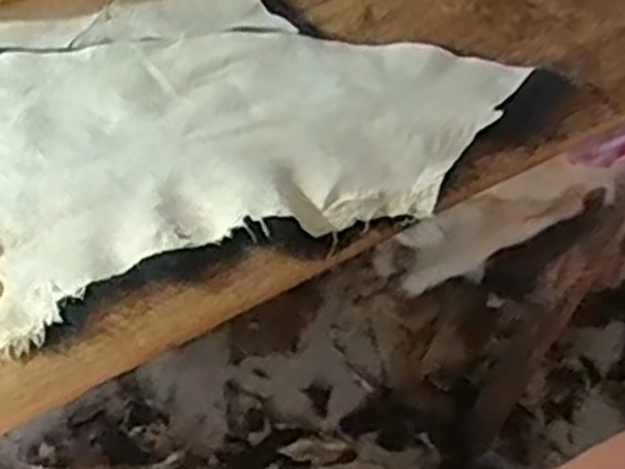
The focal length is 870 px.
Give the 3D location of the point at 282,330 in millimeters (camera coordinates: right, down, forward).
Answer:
(-58, 174, 1567)

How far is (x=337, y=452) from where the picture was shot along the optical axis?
1470 millimetres

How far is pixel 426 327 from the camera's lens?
155.9 centimetres

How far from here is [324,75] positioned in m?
0.63

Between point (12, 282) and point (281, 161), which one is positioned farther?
point (281, 161)

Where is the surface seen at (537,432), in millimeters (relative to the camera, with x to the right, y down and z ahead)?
(378, 342, 1553)

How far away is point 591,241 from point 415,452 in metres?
0.50

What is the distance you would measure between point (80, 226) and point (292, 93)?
180 mm

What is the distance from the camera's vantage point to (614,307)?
5.335ft

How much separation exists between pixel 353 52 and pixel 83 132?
0.20m

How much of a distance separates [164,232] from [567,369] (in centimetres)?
118.9

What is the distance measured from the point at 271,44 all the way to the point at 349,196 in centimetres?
13.7

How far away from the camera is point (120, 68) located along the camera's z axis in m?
0.62

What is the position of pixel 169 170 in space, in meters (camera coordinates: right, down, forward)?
(-0.096, -0.043, 0.572)

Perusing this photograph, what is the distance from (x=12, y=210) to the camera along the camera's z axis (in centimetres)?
54.7

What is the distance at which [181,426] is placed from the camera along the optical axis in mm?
1440

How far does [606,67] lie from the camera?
2.211ft

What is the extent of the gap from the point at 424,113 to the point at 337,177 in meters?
0.08

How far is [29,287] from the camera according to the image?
1.703ft
